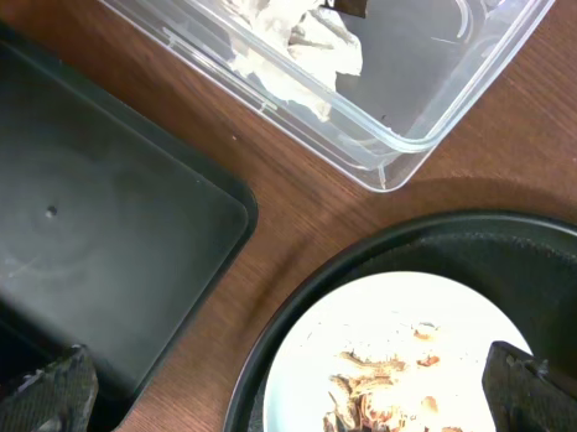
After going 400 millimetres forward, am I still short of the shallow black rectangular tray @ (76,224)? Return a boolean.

False

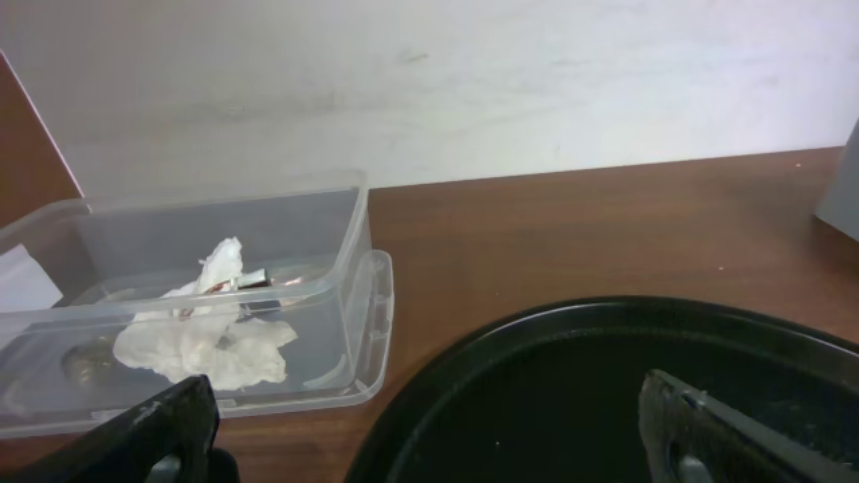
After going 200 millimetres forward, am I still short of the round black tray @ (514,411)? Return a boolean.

False

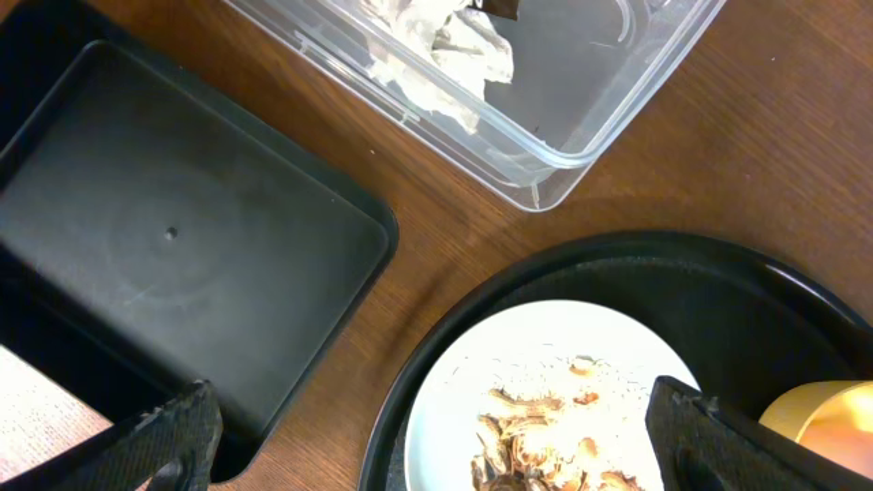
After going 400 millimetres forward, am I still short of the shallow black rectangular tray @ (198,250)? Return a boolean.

False

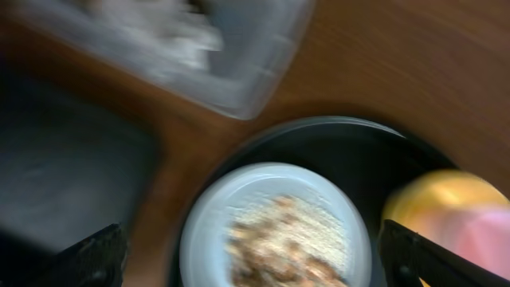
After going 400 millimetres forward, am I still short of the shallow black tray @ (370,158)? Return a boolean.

False

